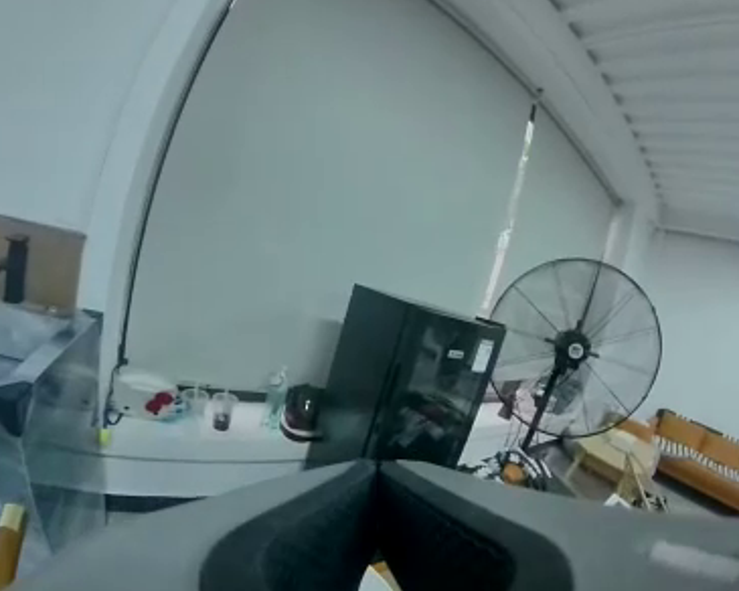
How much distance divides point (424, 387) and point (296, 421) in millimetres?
650

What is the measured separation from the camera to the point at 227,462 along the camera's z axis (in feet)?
3.362

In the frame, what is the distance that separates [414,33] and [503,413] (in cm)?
245.7

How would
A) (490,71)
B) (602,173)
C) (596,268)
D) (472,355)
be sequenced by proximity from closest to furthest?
(472,355) → (596,268) → (490,71) → (602,173)

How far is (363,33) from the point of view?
1147mm

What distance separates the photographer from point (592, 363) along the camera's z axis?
1177 millimetres

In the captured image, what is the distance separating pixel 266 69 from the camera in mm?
1012

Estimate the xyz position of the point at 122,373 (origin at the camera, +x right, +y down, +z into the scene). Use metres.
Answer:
(-0.856, 0.260, 0.873)

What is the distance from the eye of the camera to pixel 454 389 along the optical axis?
89.9cm

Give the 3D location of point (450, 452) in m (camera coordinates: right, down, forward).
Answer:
(0.281, 0.544, 0.962)

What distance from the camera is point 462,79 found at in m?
1.441

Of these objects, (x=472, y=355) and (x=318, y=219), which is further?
(x=318, y=219)

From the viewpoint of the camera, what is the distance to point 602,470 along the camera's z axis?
1.517m

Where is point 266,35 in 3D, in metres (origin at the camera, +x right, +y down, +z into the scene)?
(-0.407, -1.031, 0.975)

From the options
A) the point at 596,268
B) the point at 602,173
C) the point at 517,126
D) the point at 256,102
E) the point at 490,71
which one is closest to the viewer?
the point at 256,102

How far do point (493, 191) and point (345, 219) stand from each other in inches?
38.11

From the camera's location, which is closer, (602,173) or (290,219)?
(290,219)

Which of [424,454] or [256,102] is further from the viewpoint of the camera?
[256,102]

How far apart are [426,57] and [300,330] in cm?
147.1

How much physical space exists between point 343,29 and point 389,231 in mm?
945

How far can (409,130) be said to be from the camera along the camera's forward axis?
135.8 centimetres

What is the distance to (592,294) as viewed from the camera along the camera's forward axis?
118.1 cm

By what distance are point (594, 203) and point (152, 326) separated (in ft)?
10.947
